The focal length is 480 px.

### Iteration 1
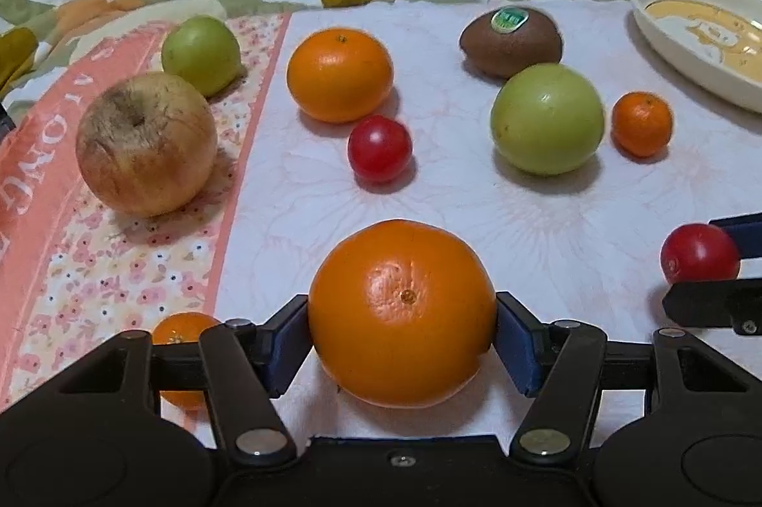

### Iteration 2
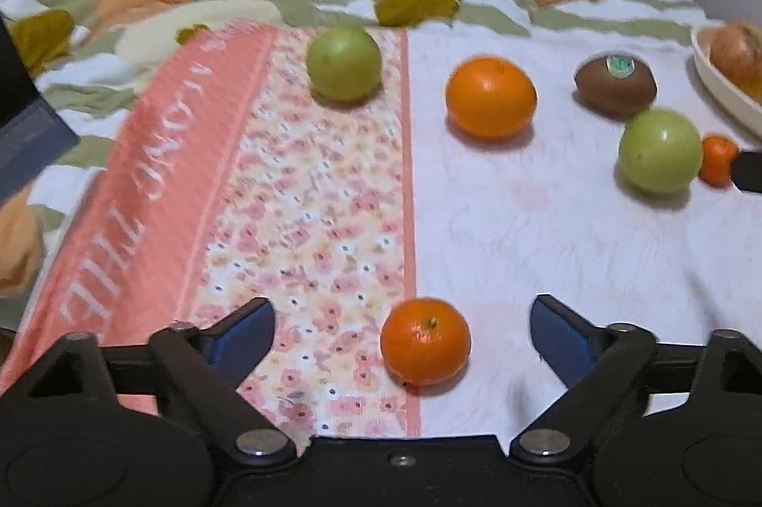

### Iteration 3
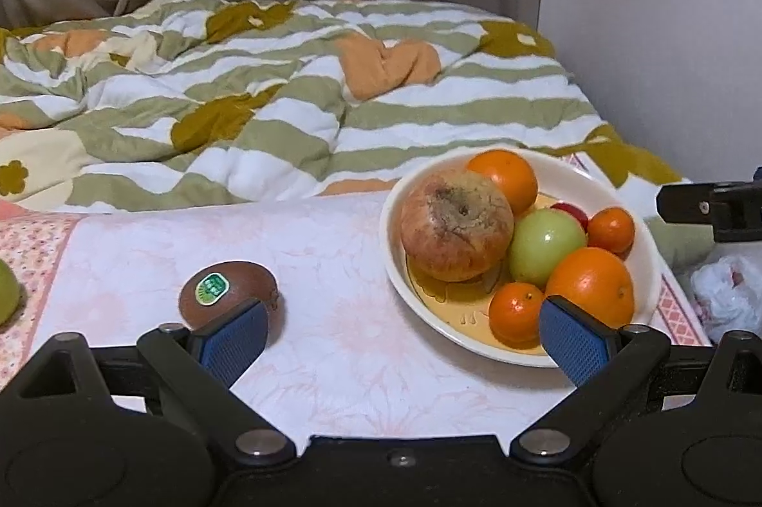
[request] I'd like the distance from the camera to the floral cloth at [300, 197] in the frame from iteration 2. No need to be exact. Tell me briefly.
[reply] About 26 cm from the camera.
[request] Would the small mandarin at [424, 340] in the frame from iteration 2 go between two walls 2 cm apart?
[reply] no
